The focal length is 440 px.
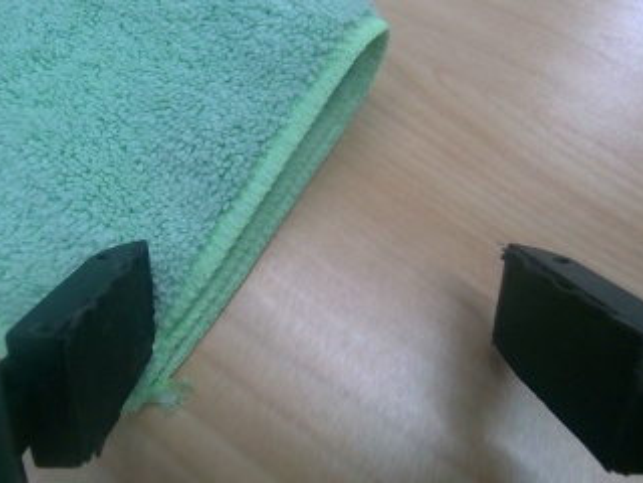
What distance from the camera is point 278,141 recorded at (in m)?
0.09

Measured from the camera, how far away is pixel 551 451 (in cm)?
9.7

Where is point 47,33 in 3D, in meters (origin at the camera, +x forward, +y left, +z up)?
(0.111, 0.073, 0.056)

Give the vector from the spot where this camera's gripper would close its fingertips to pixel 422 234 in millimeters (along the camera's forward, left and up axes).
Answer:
(5, -27, 8)

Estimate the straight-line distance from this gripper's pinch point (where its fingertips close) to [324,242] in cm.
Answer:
0.6

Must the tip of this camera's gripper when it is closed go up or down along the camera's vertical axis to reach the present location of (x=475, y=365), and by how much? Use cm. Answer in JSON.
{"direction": "down", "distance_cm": 2.2}

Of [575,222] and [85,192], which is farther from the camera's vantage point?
[575,222]

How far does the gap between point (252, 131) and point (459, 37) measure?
0.316ft

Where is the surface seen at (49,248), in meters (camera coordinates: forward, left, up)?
(0.092, 0.060, -0.002)

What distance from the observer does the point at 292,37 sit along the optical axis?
9.6 centimetres

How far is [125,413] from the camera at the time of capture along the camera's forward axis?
0.09 m

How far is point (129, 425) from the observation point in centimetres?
9.1

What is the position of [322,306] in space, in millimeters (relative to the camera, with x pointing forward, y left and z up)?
(107, 0, -16)

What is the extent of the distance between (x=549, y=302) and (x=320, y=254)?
0.176 feet

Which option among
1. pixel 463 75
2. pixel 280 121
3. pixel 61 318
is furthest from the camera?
pixel 463 75

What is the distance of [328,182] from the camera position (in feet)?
0.40

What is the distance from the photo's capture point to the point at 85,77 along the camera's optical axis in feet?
0.35

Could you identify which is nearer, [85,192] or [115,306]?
[115,306]

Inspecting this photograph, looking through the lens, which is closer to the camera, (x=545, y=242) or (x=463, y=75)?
(x=545, y=242)

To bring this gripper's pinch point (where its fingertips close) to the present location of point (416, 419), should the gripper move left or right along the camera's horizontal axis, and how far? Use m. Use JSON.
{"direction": "right", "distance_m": 0.021}

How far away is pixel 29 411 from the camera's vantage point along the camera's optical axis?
58 mm

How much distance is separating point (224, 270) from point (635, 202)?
115 mm

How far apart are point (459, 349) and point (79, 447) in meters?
0.08

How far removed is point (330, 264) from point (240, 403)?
0.04 metres

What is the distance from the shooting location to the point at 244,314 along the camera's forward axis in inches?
4.10

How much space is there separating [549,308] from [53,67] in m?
0.13

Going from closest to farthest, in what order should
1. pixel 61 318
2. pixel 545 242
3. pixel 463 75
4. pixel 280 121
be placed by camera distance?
pixel 61 318, pixel 280 121, pixel 545 242, pixel 463 75
